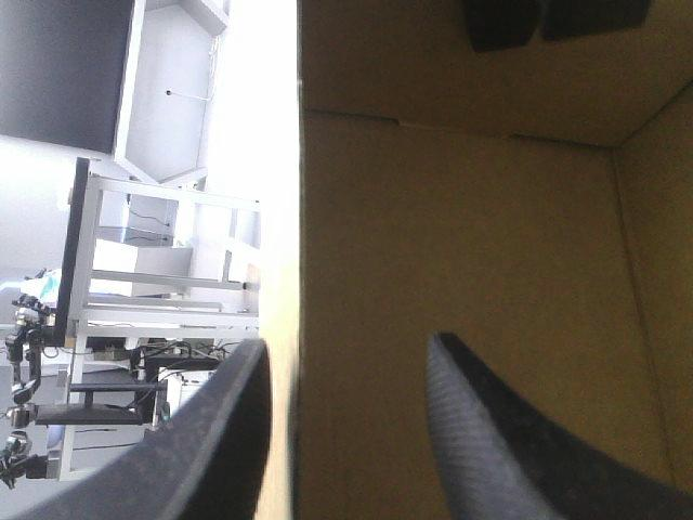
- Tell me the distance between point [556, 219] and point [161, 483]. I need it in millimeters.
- I get 198 millimeters.
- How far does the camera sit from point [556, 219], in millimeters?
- Close to 226 millimeters.
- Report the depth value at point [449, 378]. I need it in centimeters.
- Looks like 9.7 centimeters.
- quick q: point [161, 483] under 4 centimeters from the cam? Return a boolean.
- False
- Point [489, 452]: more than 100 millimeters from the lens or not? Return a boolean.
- False
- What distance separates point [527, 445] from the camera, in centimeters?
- I'd estimate 7.4 centimeters.
